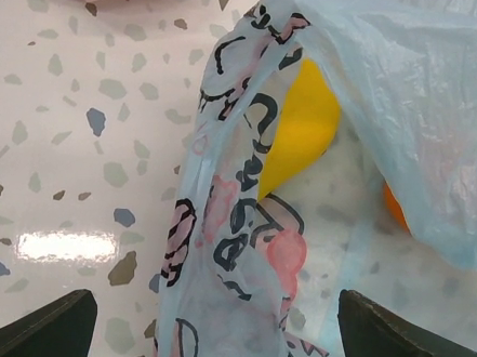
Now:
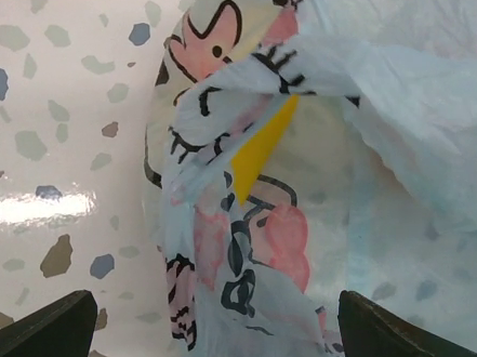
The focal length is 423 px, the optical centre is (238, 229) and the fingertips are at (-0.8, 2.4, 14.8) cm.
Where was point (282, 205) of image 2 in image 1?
[290, 230]
